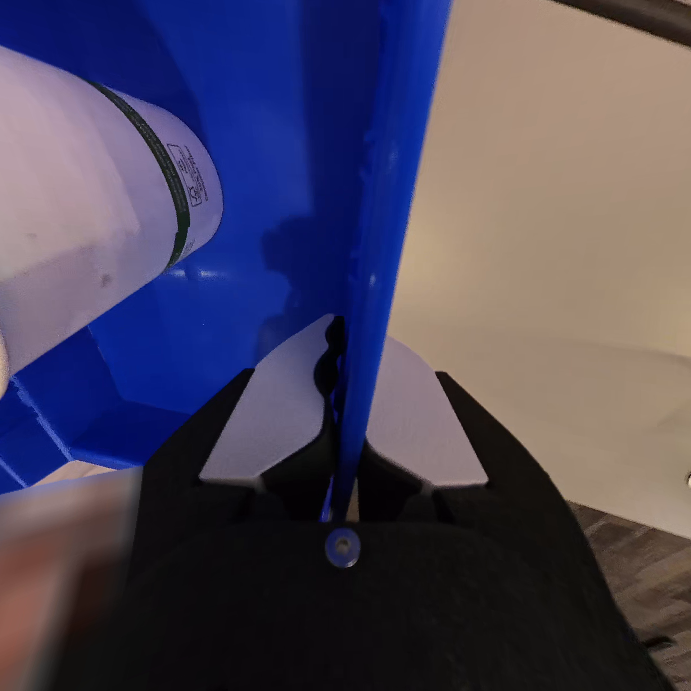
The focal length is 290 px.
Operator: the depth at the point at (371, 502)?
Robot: In this image, the depth of the point at (371, 502) is roughly 9.0 cm.
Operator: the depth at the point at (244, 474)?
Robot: In this image, the depth of the point at (244, 474) is roughly 6.3 cm.
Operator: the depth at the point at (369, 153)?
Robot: In this image, the depth of the point at (369, 153) is roughly 6.6 cm.
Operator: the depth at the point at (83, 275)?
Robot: In this image, the depth of the point at (83, 275) is roughly 7.3 cm.
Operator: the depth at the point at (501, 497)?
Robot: In this image, the depth of the point at (501, 497) is roughly 6.0 cm.
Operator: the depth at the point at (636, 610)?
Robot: In this image, the depth of the point at (636, 610) is roughly 202.4 cm.
